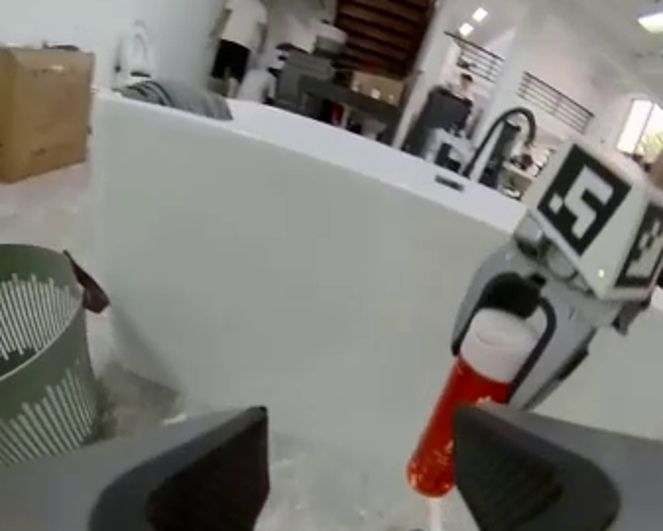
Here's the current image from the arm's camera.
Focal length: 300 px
depth from camera for the spot at (162,44)
Answer in metres.
2.296 m
Depth reading at the spot at (504,482), in metres?
0.059 m
Seen from the camera, which is farther off, the spot at (301,494) or the spot at (357,463)?
The spot at (357,463)
Is the spot at (484,347) or the spot at (199,256) the nearer one?
The spot at (484,347)
Depth of the spot at (89,404) from the viewer, in metres?
0.419 m
Estimate, in the real 3D scene, the distance from the spot at (504,482) to the spot at (484,347). Answer in metres.
0.162 m
